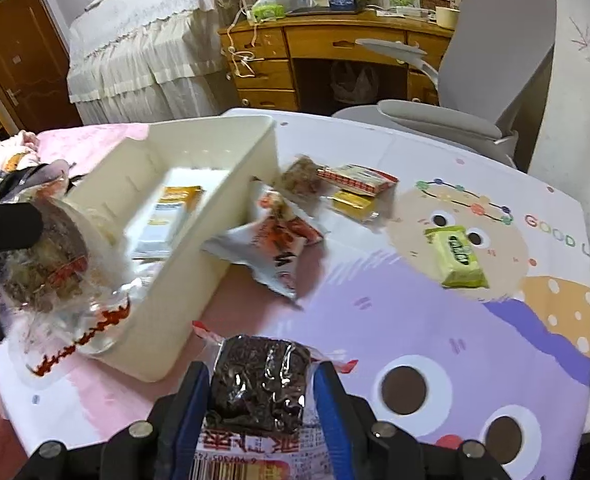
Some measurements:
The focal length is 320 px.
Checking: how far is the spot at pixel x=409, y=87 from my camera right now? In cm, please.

roughly 104.5 cm

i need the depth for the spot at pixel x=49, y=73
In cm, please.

roughly 214.9 cm

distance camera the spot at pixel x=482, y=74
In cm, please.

roughly 57.3 cm

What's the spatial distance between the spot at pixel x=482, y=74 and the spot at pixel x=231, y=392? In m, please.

roughly 0.813 m

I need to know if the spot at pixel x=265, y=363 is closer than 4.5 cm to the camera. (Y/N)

N

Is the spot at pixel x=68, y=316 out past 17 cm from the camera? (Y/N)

N

